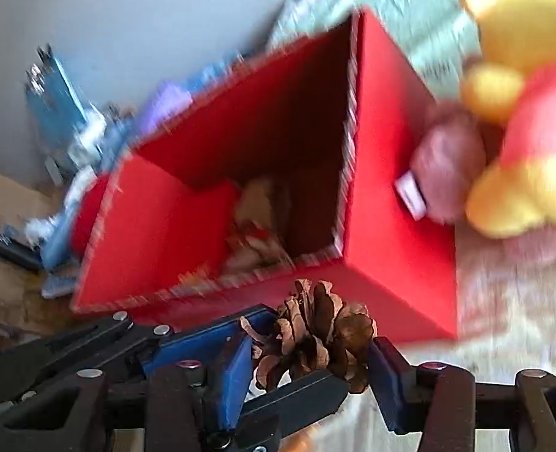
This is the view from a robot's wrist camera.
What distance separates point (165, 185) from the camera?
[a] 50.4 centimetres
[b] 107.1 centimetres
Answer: [a] 50.4 centimetres
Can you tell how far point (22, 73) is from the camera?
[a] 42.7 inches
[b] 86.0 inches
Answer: [a] 42.7 inches
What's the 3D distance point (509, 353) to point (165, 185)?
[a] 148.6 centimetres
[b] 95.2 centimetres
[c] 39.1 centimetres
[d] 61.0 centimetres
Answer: [c] 39.1 centimetres
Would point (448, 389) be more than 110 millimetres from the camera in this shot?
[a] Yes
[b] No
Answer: [b] No
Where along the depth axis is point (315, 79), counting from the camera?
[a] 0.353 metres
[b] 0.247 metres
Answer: [a] 0.353 metres
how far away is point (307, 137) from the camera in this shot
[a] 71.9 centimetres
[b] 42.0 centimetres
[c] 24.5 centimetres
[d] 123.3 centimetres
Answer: [b] 42.0 centimetres
